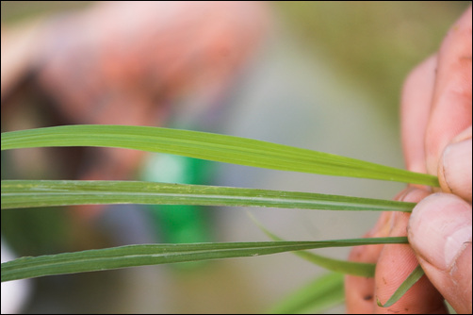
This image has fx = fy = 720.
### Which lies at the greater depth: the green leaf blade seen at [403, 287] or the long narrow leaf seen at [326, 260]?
long narrow leaf

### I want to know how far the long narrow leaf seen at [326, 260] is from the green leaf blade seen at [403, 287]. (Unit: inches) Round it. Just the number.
2

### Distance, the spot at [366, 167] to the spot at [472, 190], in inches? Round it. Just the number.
1

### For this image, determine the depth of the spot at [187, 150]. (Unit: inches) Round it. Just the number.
7

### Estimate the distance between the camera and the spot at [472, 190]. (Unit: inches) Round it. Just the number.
8

